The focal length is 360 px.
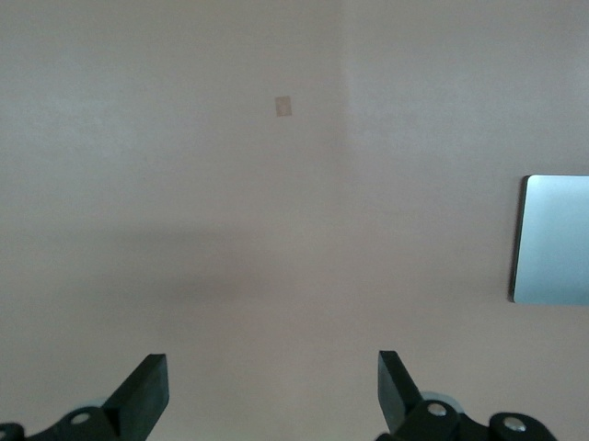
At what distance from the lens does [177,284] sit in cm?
59.7

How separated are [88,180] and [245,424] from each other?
1.639 feet

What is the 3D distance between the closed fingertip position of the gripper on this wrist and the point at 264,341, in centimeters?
46.7

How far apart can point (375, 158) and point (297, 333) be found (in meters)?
0.315

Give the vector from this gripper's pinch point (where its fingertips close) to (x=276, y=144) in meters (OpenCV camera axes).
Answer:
(-0.022, -0.187, 0.391)

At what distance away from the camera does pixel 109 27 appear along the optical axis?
1.754 ft

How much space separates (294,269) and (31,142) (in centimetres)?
46.9

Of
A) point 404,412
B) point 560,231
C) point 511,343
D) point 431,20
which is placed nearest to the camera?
point 404,412

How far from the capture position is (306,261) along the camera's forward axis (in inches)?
22.98

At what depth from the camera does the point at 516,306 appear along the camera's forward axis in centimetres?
58.6

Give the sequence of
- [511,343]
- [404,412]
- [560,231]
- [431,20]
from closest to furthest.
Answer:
1. [404,412]
2. [431,20]
3. [560,231]
4. [511,343]

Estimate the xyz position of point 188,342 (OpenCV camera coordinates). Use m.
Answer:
(-0.188, 0.203, 0.612)

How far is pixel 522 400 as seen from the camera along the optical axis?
2.009ft

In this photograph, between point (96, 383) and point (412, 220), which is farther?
point (96, 383)

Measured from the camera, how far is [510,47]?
52.2cm

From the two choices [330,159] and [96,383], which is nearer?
[330,159]

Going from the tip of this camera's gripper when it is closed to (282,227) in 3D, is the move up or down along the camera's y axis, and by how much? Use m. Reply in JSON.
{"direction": "up", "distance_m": 0.058}

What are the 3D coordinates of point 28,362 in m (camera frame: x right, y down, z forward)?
(-0.476, 0.245, 0.628)

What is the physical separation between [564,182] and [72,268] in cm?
80.8

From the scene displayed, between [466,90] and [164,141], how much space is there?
47.0 centimetres

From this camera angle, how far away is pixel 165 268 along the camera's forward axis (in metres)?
0.593

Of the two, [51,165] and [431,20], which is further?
[51,165]

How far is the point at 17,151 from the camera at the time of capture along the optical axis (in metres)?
0.569

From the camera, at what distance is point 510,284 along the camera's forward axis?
0.580m

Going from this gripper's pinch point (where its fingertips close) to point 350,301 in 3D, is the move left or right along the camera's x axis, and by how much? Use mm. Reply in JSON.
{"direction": "right", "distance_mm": 98}

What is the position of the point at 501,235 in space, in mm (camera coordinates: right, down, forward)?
(327, 18, 568)

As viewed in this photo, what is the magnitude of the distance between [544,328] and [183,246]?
0.615 meters
